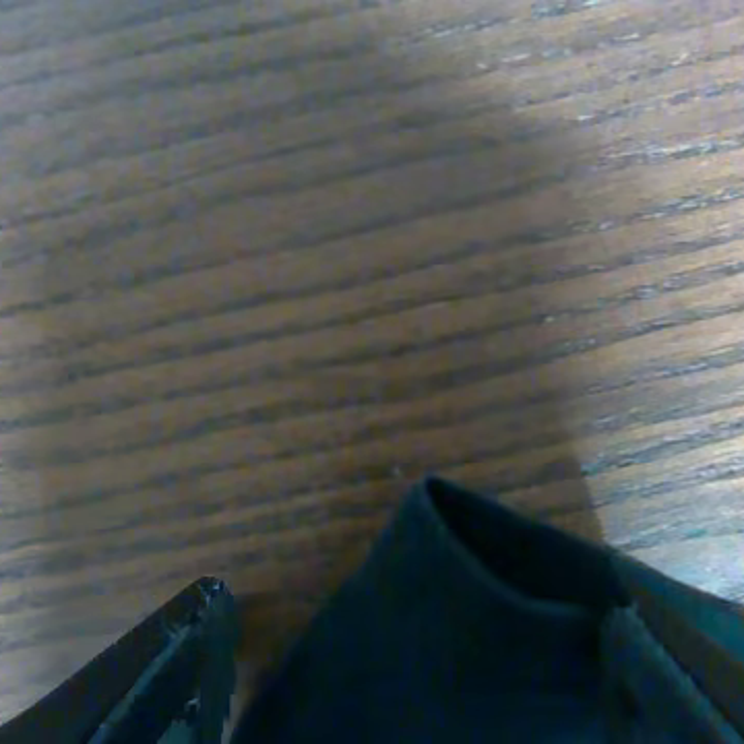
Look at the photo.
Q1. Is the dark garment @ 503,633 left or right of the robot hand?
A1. Right.

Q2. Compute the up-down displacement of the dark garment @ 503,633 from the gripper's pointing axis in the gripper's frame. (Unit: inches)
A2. Down: 0.1 inches.

